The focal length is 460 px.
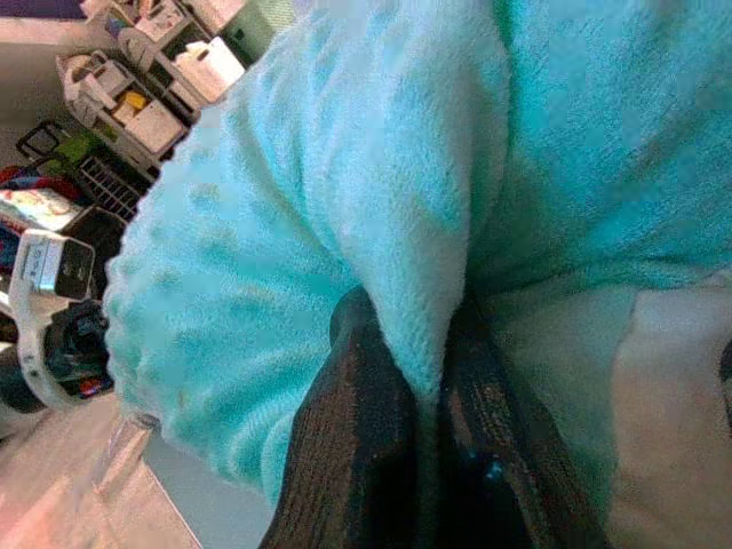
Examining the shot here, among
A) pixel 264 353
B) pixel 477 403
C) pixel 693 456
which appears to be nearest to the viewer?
pixel 477 403

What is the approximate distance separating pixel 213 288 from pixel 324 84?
5.6cm

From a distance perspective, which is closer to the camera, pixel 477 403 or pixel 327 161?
pixel 477 403

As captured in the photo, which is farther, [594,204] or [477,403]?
[594,204]

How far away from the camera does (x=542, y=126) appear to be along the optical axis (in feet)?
0.26

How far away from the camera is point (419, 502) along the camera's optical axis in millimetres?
66

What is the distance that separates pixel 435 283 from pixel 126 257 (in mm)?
113

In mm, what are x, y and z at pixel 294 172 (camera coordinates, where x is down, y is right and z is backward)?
(-22, -16, -104)

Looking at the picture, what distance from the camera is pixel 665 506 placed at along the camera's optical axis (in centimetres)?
8.0

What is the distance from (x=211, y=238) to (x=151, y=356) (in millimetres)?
37

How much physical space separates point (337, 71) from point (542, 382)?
7.6 cm

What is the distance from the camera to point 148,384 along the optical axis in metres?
0.13

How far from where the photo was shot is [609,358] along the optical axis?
87 millimetres

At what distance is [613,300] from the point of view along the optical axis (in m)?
0.09

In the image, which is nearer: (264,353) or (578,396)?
(578,396)

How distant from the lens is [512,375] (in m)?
0.07

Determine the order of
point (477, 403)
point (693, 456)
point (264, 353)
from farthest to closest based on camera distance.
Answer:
point (264, 353)
point (693, 456)
point (477, 403)

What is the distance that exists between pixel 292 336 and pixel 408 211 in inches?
2.09

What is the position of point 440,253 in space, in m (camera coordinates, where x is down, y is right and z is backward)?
(-0.003, 0.011, -0.067)

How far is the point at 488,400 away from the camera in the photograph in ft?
0.20

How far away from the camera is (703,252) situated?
0.290 ft

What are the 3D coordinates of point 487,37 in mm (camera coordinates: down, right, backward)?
(-39, 20, -77)

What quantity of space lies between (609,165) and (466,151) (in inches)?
1.06
